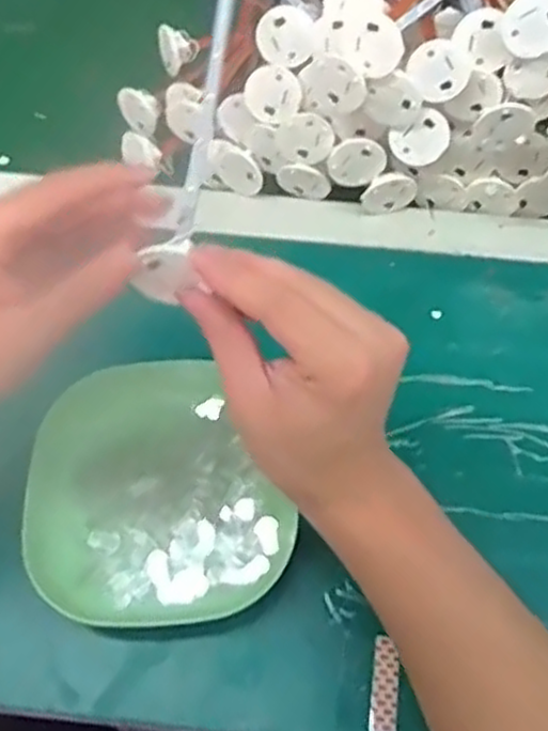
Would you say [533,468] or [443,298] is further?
[443,298]

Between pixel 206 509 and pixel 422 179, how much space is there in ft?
0.882

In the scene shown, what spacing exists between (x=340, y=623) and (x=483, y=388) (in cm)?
16.4

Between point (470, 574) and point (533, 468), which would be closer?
point (470, 574)

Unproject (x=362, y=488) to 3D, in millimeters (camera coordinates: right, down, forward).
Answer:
(39, 54, 345)

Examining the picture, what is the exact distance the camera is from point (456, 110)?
0.484m

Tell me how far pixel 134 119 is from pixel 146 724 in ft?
1.334

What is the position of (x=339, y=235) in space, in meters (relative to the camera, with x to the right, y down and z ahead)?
(0.046, -0.092, 0.532)

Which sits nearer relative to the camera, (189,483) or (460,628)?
(460,628)

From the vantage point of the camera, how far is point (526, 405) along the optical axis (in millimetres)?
469

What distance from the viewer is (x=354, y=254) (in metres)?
0.525

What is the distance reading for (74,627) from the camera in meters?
0.414

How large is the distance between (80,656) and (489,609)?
205mm

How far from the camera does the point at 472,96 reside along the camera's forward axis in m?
0.478

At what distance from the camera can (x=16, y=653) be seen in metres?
0.409

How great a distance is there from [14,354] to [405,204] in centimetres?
31.1

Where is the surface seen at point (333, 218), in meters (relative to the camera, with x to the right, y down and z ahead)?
(0.043, -0.104, 0.536)

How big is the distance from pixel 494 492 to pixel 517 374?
0.256 ft

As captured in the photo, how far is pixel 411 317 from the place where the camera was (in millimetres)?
498

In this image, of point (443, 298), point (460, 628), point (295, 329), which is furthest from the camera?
point (443, 298)

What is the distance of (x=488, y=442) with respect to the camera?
18.13 inches

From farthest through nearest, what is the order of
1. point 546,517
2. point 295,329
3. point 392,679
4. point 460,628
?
point 546,517, point 392,679, point 460,628, point 295,329

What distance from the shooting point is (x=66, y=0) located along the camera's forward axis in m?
0.663
